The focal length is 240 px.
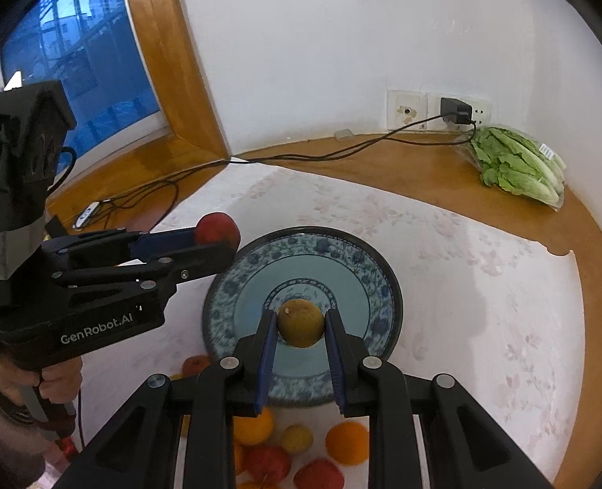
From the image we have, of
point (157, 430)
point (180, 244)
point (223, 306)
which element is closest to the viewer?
point (157, 430)

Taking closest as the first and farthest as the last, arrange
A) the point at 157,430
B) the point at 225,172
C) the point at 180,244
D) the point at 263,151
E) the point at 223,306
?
the point at 157,430 → the point at 180,244 → the point at 223,306 → the point at 225,172 → the point at 263,151

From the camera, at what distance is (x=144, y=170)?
463 mm

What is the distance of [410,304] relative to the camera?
201 millimetres

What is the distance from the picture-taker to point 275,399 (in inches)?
5.93

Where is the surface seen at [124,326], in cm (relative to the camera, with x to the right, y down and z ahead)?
(-6.7, 3.0, 7.1)

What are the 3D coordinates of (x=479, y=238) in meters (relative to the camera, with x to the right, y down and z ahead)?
(0.213, -0.010, 0.234)

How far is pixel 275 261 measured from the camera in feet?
0.823

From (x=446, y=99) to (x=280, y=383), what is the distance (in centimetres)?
53.5

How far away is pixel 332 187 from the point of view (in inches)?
13.39

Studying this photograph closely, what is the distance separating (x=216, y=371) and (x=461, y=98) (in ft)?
1.949

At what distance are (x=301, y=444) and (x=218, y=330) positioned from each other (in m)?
0.122

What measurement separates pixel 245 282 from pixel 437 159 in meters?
0.372

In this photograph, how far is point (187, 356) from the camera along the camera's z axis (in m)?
0.196

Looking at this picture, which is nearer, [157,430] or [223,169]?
[157,430]

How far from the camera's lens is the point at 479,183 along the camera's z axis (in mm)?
308

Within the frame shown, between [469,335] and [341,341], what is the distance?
0.521 ft

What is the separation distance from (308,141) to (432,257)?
342 millimetres

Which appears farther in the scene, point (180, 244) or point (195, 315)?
point (195, 315)

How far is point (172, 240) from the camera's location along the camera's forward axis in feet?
0.496

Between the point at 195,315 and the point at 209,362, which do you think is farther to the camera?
the point at 195,315

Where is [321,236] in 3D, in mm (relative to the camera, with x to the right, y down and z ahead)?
(22, -9, 253)

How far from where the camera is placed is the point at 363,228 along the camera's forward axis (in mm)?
272
